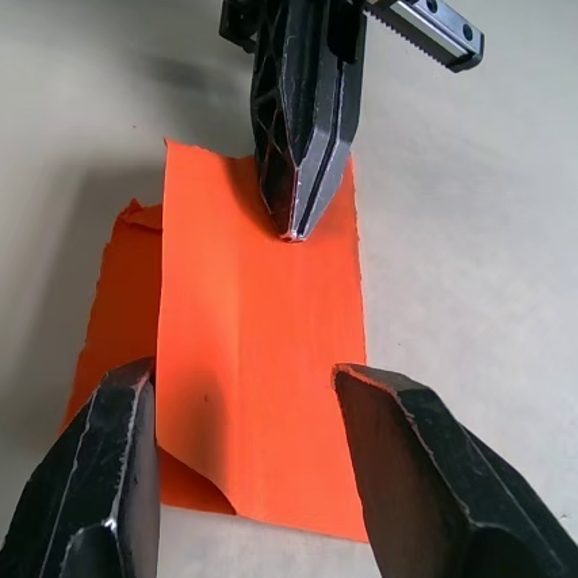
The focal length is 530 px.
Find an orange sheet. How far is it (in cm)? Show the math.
Position in the image: (260, 313)
Edge pixels: (91, 315), (365, 356)
Size in the image = √((365 − 91)² + (356 − 315)²) = 277 px
Physical size ≈ 7.2 cm
Depth = focal length × physical size / size in the image = 530 × 7.2 / 277 = 13.8 cm
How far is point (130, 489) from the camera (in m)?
0.065
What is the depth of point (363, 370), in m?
0.098
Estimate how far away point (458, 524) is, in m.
0.061
